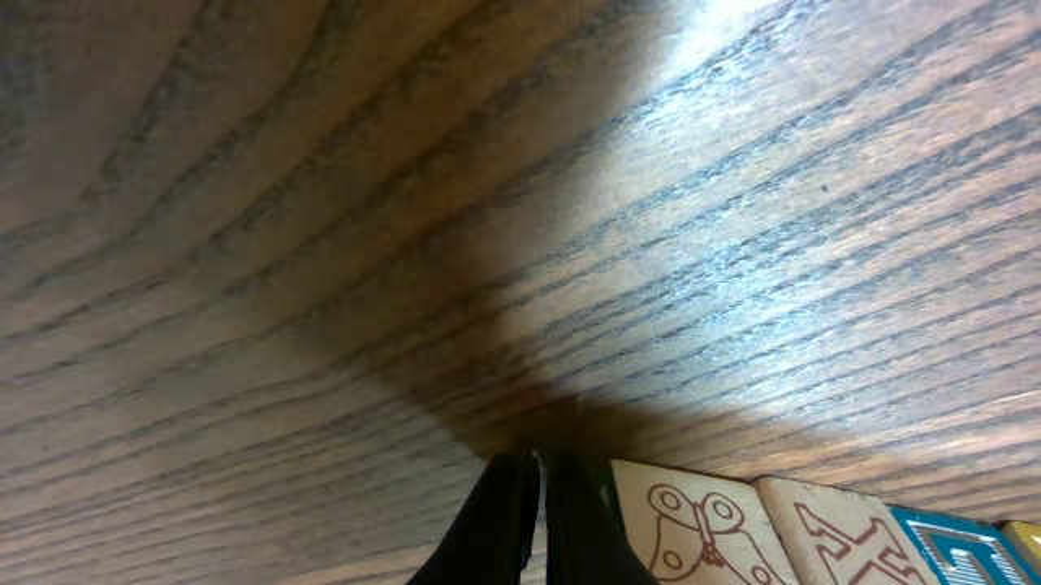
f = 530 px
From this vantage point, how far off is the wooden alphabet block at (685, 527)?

9 cm

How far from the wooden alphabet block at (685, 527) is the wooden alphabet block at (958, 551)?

6 cm

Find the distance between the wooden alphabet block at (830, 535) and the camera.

9 cm

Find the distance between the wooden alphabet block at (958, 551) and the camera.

10 cm

